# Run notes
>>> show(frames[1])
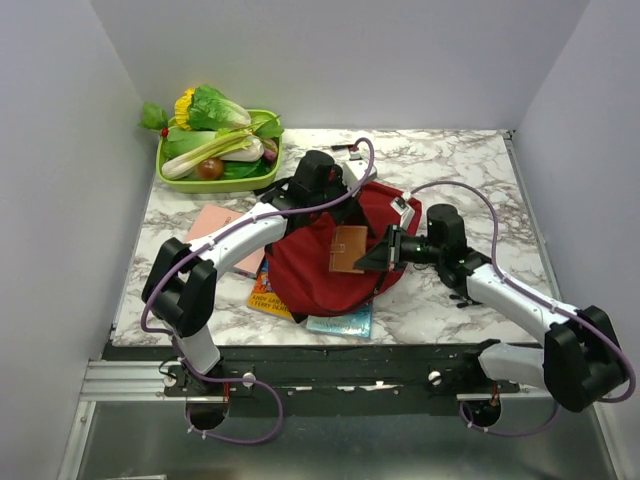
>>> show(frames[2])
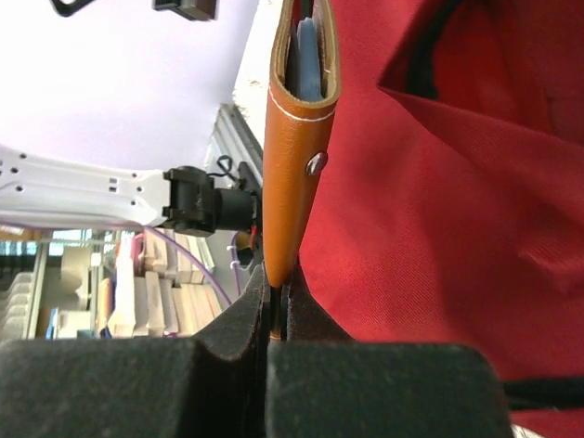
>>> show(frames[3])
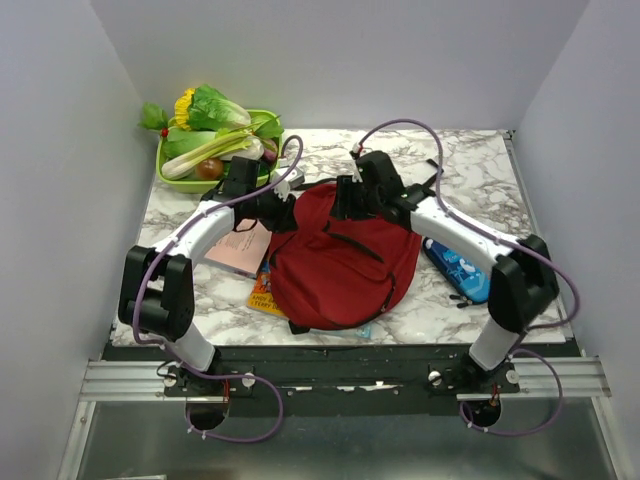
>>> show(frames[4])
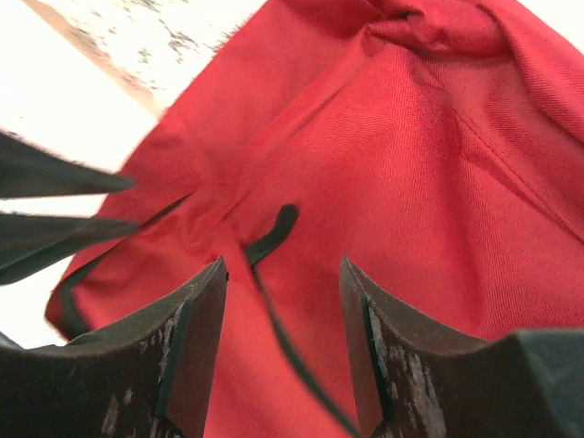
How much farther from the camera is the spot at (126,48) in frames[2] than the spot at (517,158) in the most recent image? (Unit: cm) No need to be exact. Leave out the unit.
44
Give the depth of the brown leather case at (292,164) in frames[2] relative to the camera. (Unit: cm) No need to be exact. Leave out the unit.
8
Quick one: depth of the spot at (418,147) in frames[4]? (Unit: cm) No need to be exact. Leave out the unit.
19
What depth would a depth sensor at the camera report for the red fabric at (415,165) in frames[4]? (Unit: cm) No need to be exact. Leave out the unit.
19
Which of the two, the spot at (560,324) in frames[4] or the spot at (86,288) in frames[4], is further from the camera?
spot at (86,288) in frames[4]
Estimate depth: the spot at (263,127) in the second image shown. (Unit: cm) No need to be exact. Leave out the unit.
57
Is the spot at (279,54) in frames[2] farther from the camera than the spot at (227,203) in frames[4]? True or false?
false
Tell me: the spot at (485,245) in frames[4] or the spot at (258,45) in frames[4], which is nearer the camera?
spot at (485,245) in frames[4]
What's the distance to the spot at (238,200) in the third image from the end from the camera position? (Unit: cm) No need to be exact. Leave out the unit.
54
